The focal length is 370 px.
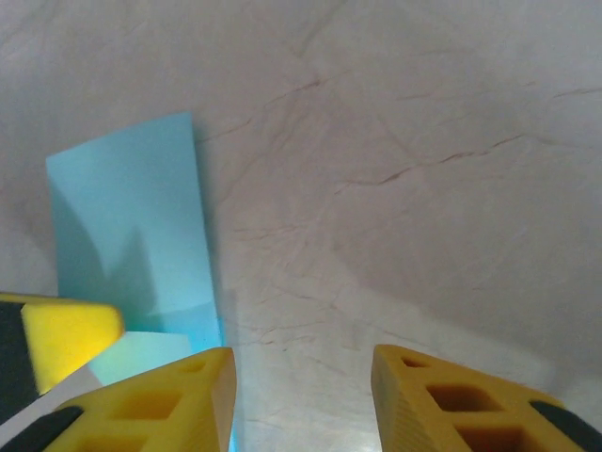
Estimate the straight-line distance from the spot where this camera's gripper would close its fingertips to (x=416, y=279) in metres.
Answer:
0.07

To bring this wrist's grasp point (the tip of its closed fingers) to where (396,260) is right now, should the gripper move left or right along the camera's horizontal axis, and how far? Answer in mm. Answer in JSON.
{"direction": "right", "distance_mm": 37}

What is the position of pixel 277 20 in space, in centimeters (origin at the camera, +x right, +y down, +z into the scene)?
(-0.9, -9.6, 17.0)

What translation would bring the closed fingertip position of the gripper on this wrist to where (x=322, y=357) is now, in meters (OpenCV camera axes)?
(0.009, 0.018, 0.059)

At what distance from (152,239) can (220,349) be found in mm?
112

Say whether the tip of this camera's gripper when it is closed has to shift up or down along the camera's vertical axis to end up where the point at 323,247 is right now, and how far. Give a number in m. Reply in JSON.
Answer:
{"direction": "up", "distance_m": 0.027}

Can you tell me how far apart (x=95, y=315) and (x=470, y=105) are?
17.4 centimetres

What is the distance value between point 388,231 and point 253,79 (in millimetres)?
95

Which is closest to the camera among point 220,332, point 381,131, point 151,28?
point 381,131

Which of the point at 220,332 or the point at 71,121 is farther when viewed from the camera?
the point at 71,121

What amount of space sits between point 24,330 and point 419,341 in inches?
5.82

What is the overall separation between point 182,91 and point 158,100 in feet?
0.06

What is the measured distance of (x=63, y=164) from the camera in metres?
0.20

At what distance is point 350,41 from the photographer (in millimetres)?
155

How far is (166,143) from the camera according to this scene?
0.19m

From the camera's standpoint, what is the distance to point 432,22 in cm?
14.2

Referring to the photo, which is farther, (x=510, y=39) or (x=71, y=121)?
(x=71, y=121)

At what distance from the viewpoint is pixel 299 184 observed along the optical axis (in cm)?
16.1

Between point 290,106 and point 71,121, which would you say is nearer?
point 290,106

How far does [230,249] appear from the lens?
0.17m

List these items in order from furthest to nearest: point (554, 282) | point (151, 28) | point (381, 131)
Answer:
point (151, 28) → point (381, 131) → point (554, 282)

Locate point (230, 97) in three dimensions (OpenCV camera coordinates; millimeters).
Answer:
(-32, -63, 178)

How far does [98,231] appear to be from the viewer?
194 millimetres

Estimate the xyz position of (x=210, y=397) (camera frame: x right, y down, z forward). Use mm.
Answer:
(-17, 33, 72)

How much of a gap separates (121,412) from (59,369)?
0.324 ft

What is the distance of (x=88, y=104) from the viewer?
0.718ft

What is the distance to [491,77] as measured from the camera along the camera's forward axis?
0.13 m
